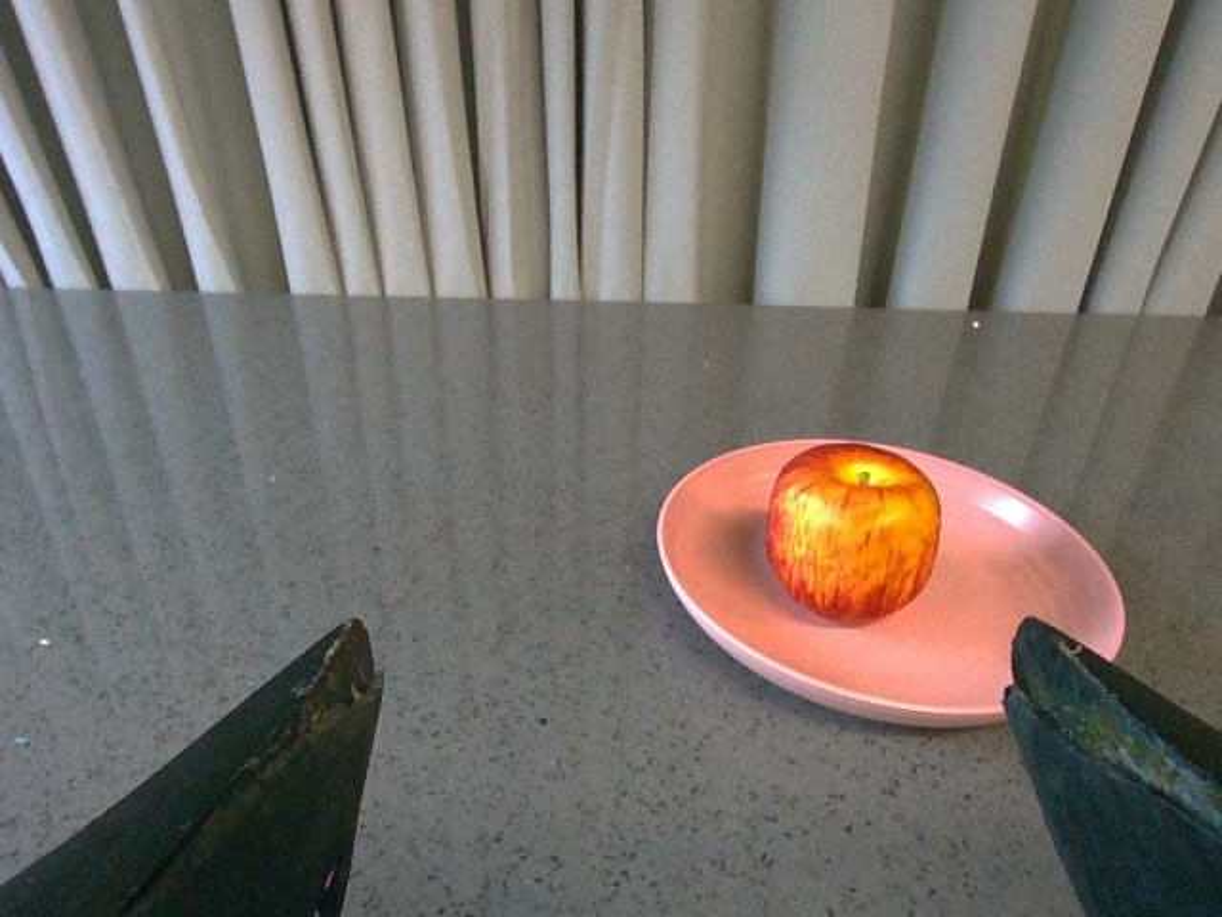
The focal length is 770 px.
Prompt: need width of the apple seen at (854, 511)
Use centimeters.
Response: That'd be about 6.7 cm.

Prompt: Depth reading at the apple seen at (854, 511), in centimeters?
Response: Approximately 29.1 cm.

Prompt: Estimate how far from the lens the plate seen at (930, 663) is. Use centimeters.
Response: Depth: 30.9 cm.

